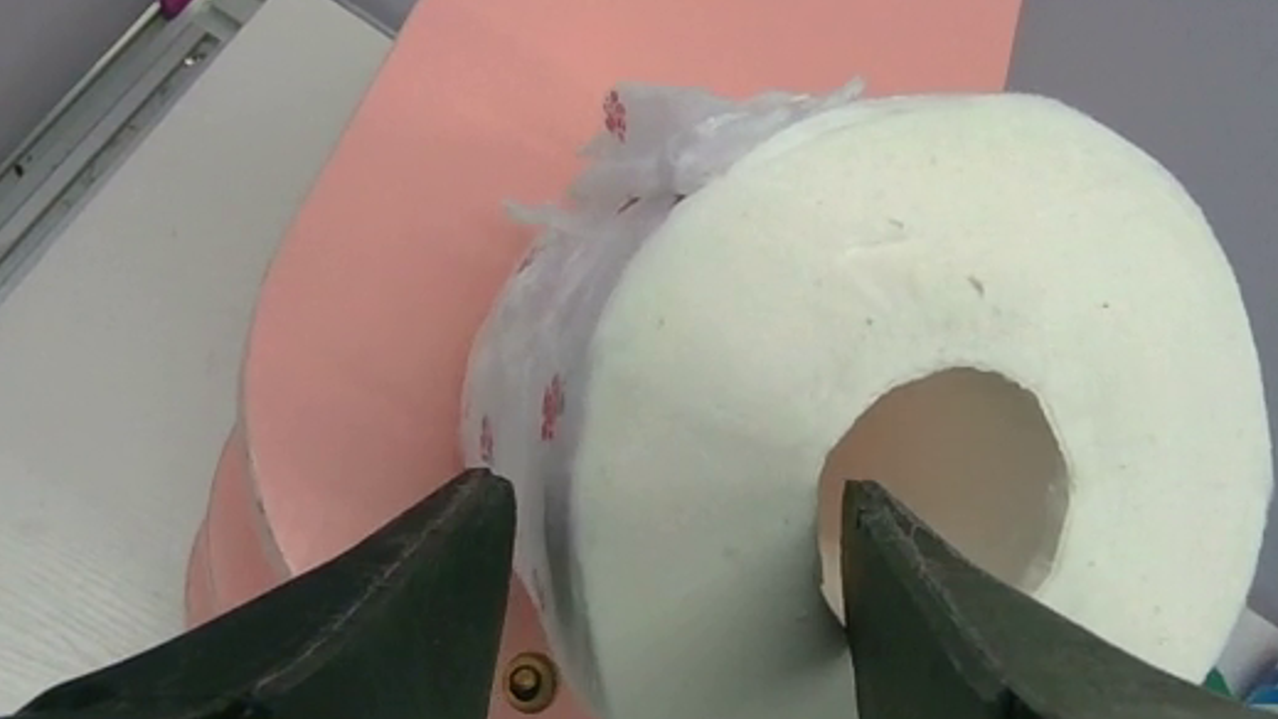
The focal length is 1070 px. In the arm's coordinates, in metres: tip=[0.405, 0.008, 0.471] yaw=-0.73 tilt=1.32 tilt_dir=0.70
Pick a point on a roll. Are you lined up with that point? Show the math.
Roll: pixel (892, 289)
Spot straight below the gripper: (671, 496)
Gap right in the picture: about 0.012 m
Gap up in the picture: about 0.019 m
Picture right, in the arm's axes = (cos(yaw), sin(yaw)) = (cos(-0.73), sin(-0.73)) = (0.745, -0.667)
Picture up, in the arm's axes = (-sin(yaw), cos(yaw)) = (0.667, 0.745)
Move = gap right * picture right + gap up * picture up = 0.012 * (0.745, -0.667) + 0.019 * (0.667, 0.745) = (0.022, 0.006) m
New position = tip + move = (0.405, 0.008) + (0.022, 0.006) = (0.427, 0.014) m
Length of the move = sqrt(0.022^2 + 0.006^2) = 0.023 m
Lined up (within 0.02 m)? 0.023 >= 0.02, so no
